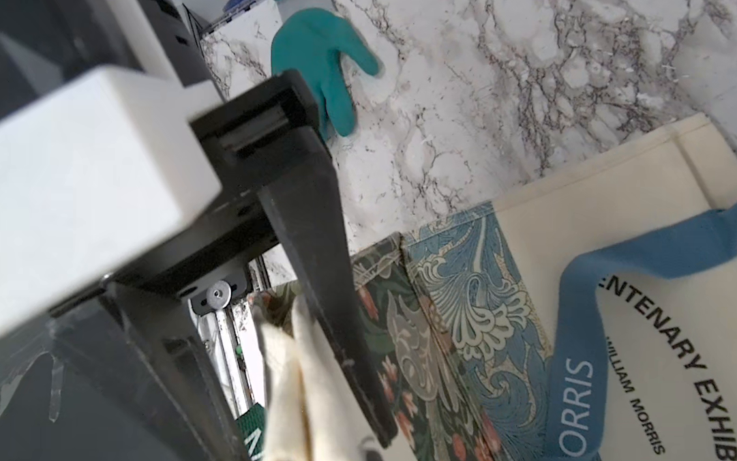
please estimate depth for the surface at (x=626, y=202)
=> 403 millimeters
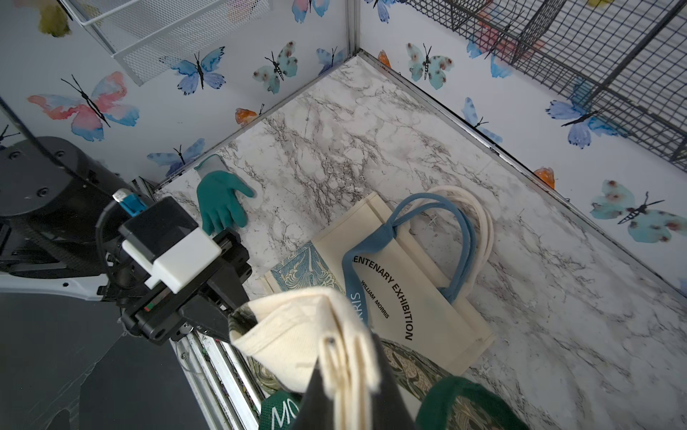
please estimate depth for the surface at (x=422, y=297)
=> 469 millimeters
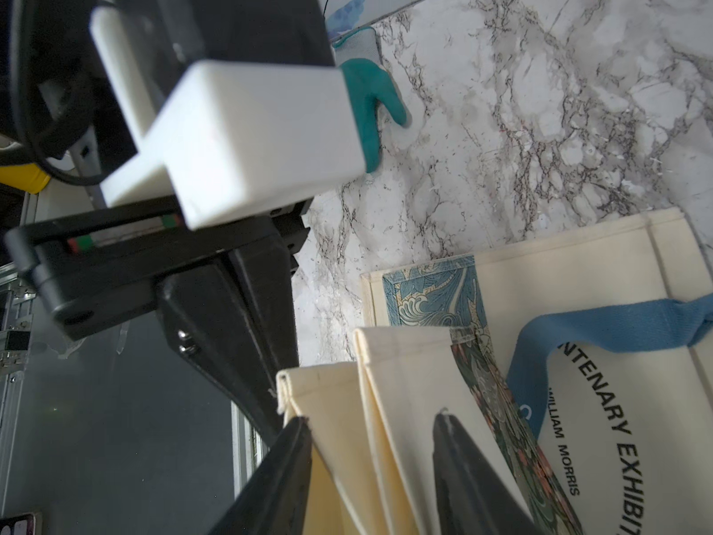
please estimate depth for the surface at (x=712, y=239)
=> 266 millimeters
